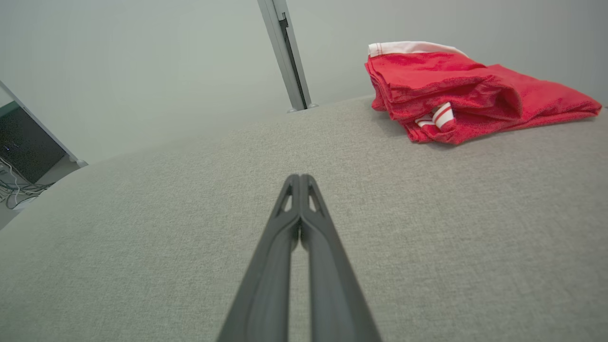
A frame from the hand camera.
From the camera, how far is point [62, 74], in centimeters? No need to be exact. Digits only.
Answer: 73
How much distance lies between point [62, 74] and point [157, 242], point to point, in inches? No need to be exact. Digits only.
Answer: 34
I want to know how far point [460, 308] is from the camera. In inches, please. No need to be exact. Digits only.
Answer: 6
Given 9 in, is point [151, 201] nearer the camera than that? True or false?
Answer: false
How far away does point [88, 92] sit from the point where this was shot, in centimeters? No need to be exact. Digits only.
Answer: 76
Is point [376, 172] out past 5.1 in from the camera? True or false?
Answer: true
